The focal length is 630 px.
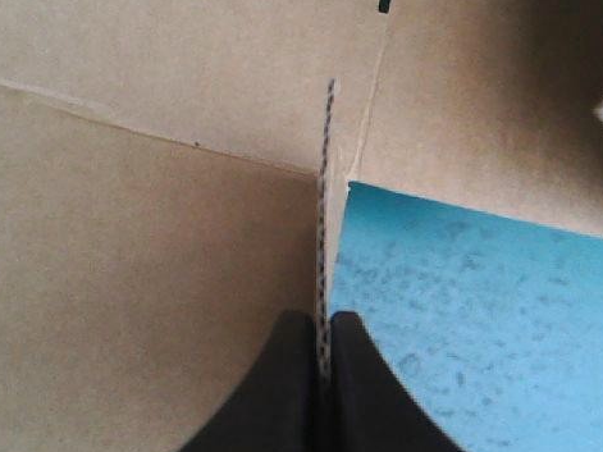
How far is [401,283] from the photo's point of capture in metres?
0.260

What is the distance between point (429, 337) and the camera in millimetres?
264

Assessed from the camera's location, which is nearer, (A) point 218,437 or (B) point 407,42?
(A) point 218,437

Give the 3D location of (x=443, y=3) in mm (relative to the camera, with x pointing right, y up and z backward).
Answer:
(60, 94, -263)

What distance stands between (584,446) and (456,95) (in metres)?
0.164

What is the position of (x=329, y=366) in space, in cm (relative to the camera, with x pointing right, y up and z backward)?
(0.4, -2.2, -10.1)

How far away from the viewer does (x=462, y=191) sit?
10.25 inches

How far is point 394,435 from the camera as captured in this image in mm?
79

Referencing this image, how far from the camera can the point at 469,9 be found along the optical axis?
26.6cm

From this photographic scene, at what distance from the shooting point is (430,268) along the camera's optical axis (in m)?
0.264

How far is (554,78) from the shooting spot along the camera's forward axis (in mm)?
276

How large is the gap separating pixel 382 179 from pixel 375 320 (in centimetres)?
5.7

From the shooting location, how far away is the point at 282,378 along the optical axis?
0.093 m

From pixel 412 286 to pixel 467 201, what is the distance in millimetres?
42

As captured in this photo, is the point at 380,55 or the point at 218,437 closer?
the point at 218,437

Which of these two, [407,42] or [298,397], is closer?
[298,397]

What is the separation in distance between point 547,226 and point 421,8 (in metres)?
0.111

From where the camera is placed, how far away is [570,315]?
0.934 feet

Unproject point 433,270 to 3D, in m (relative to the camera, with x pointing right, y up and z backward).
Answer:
(0.055, -0.019, -0.265)

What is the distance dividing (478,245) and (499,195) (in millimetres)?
23

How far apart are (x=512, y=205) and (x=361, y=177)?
6.9cm
